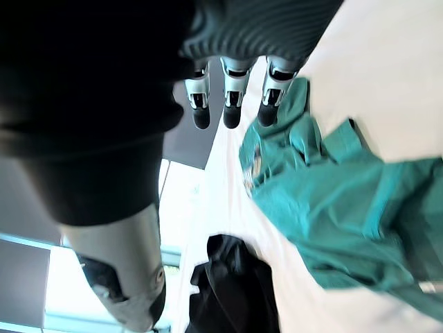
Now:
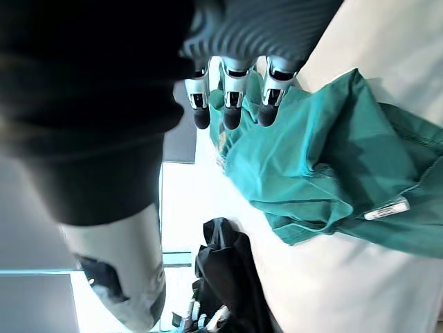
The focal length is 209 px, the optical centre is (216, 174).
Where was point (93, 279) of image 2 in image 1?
on the gripper
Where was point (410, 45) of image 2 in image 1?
out of view
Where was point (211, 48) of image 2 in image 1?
on the gripper
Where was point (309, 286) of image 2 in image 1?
out of view
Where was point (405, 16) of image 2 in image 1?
out of view
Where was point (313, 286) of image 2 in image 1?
out of view
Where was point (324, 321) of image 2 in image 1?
out of view
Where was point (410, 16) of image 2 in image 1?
out of view
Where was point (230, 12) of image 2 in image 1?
on the gripper
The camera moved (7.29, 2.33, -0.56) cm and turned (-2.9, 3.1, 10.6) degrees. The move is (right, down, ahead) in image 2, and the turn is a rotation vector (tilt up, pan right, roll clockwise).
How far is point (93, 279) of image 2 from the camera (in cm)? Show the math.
In image 1: it moves with the camera, so can't triangulate
Estimated depth ≈ 8.4 cm
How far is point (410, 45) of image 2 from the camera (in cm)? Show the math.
In image 1: out of view, so can't triangulate
Estimated depth ≈ 19.6 cm
